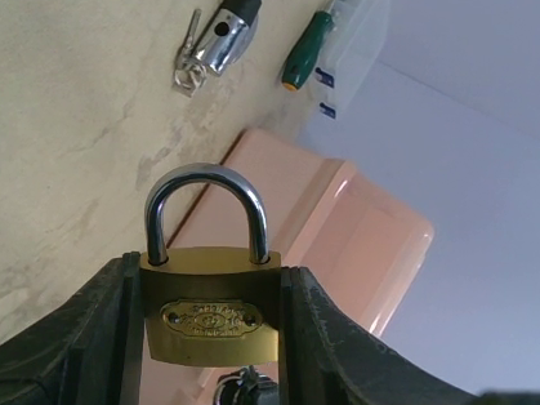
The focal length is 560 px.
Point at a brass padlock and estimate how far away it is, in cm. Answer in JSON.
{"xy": [210, 285], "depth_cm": 13.0}
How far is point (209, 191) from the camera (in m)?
0.550
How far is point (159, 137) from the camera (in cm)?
40.4
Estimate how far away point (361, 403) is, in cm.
6.0
